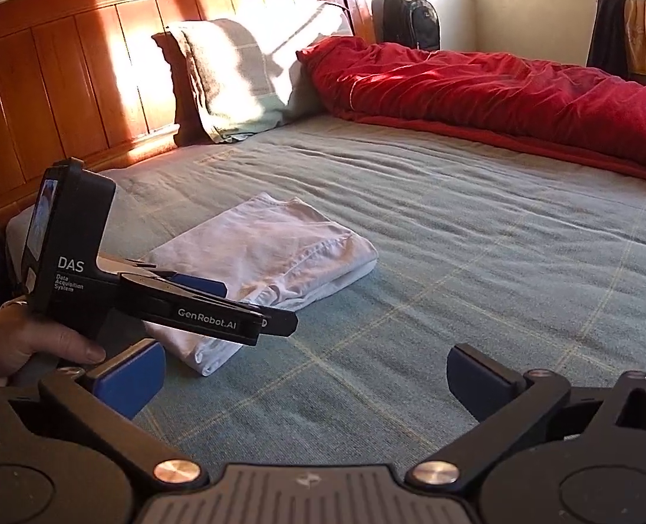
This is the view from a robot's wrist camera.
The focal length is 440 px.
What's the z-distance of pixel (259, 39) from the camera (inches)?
~44.5 inches.
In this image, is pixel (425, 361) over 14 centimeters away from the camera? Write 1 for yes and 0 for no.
1
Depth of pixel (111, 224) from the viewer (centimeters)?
~71.0 centimeters.
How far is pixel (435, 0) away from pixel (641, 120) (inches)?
~68.1 inches.
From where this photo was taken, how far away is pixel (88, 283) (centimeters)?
~21.8 centimeters.
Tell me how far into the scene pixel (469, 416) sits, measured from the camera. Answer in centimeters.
~27.7 centimeters.
